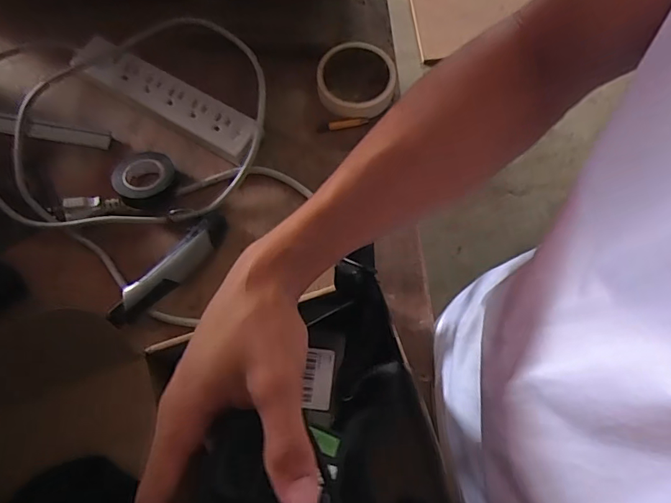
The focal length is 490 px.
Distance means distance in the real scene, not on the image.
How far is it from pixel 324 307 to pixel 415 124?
17.7cm

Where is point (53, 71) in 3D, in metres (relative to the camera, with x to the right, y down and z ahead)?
(-0.345, -0.220, 0.595)

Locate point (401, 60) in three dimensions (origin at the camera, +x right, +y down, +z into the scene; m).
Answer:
(0.233, -0.679, 1.728)

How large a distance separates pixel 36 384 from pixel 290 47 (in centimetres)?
44.4

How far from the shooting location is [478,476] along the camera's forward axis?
0.345 meters

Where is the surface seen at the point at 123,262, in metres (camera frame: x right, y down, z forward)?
(-0.225, 0.012, 0.516)

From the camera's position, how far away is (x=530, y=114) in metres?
0.323

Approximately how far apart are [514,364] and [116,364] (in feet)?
1.027

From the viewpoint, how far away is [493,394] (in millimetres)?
322

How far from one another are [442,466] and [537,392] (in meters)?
0.142

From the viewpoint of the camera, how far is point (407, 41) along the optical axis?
1.724m

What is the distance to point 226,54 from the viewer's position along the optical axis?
0.585 m

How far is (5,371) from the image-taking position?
0.450m

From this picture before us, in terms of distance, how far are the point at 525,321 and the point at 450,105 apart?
0.485ft

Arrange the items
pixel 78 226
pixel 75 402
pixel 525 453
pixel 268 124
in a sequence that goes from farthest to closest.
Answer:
pixel 268 124 > pixel 78 226 > pixel 75 402 > pixel 525 453

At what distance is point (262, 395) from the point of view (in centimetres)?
24.6

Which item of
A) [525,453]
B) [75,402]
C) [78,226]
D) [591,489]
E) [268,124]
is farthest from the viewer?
[268,124]

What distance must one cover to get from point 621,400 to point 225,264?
386mm

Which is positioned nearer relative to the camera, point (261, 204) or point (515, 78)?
point (515, 78)

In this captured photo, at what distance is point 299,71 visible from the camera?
1.902ft

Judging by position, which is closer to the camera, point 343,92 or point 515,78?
point 515,78

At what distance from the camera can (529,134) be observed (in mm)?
333

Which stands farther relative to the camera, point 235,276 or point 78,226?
point 78,226
